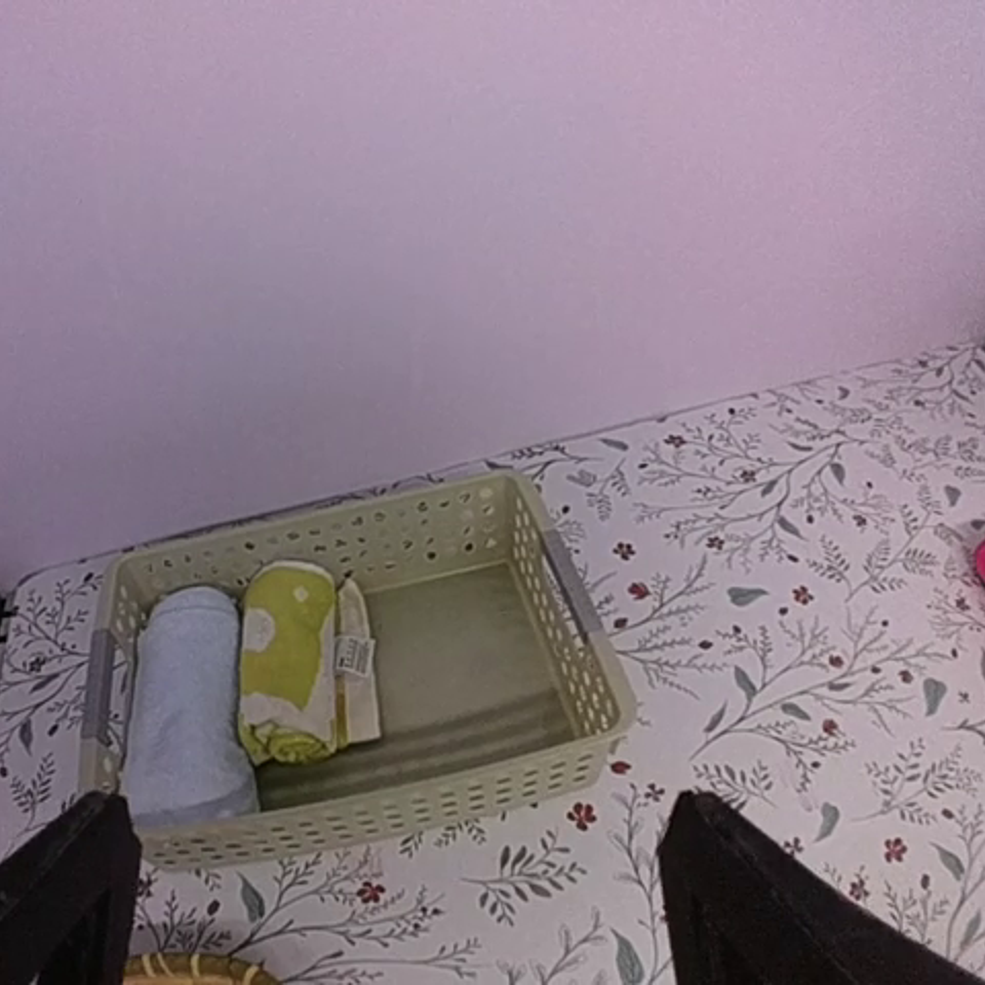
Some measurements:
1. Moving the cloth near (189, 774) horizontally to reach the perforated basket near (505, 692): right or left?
Right.
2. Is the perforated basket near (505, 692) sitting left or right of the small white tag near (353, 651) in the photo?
Right.
